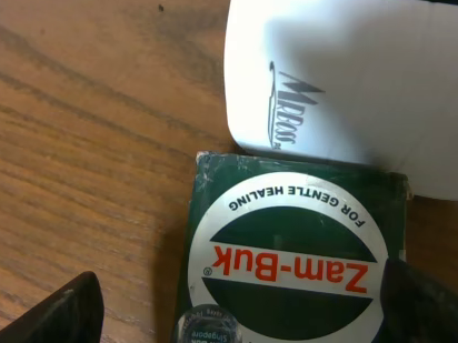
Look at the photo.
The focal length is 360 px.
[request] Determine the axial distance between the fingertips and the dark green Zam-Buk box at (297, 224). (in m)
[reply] 0.012m
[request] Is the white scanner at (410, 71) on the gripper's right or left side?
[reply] right
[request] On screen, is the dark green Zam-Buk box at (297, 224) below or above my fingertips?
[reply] above
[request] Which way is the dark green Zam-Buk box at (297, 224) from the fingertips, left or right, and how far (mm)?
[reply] 18mm to the right
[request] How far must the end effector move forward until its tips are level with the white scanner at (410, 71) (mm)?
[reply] 11mm
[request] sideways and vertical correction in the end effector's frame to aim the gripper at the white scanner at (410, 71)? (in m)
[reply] 0.040m to the right; 0.057m up
